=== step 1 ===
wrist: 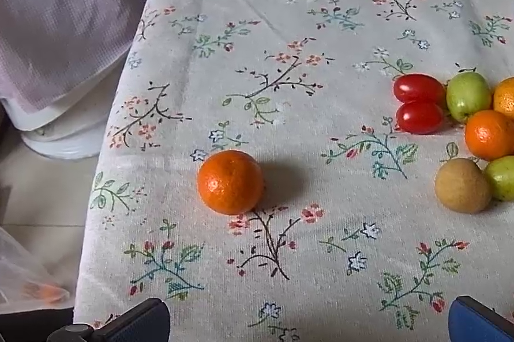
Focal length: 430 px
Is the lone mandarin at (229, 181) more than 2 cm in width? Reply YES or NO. YES.
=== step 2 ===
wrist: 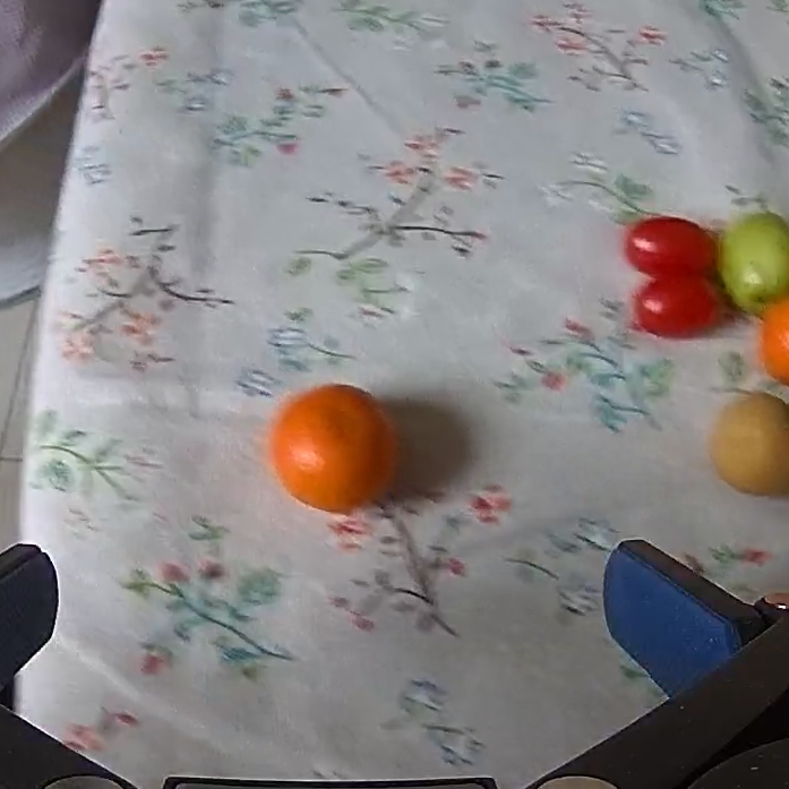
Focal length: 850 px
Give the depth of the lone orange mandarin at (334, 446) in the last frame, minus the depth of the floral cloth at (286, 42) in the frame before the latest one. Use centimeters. -8.7 cm.
